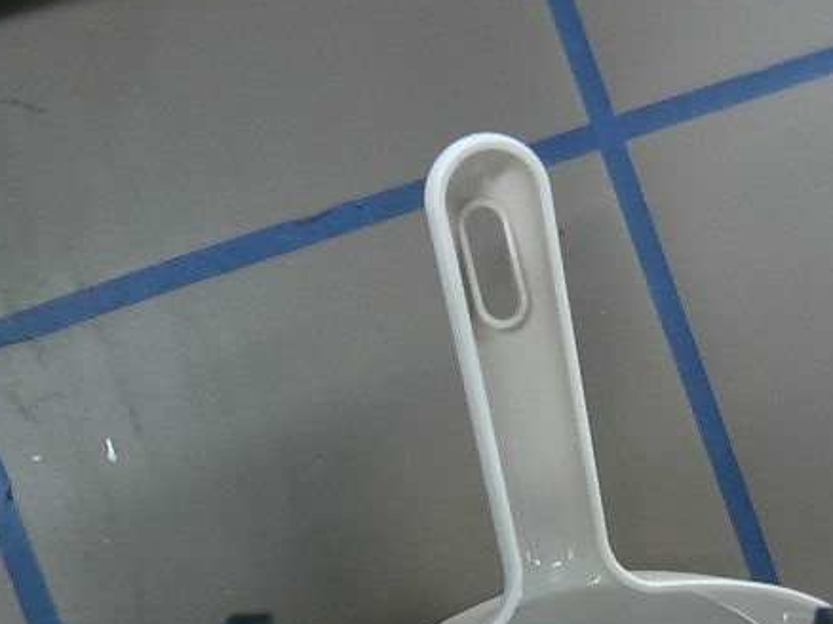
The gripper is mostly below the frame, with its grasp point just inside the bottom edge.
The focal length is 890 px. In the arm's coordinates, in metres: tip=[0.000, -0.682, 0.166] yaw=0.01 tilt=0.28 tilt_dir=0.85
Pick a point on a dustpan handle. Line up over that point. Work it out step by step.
Dustpan handle: at (516, 438)
Going straight down, the gripper lands at: (438, 515)
Offset right in the picture ≈ 0.028 m
Offset up in the picture ≈ 0.026 m
Picture right, in the arm's axes = (cos(yaw), sin(yaw)) = (cos(0.01), sin(0.01)) = (1.000, 0.010)
Picture up, in the arm's axes = (-sin(yaw), cos(yaw)) = (-0.010, 1.000)
Move = offset right × picture right + offset up × picture up = 0.028 × (1.000, 0.010) + 0.026 × (-0.010, 1.000) = (0.028, 0.026) m
Target = tip + move = (0.000, -0.682) + (0.028, 0.026) = (0.028, -0.656) m
Distance to move = √(0.028² + 0.026²) = 0.038 m
Already lined up (within 0.02 m)? 0.038 ≥ 0.02, so no
